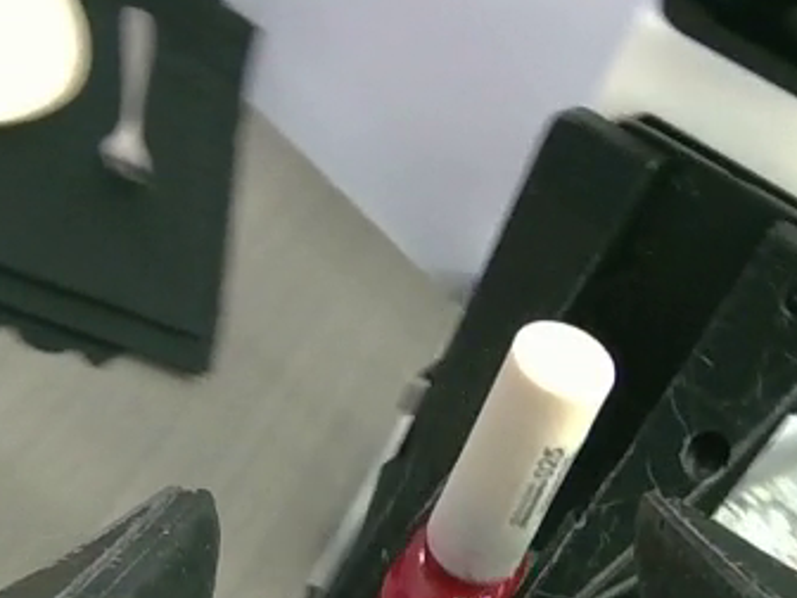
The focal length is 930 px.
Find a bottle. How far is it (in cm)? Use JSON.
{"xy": [447, 589], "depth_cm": 15.0}
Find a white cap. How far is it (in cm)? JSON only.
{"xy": [551, 387], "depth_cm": 12.1}
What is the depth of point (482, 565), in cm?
14.6
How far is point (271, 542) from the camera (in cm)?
55.7
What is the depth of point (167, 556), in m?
0.117
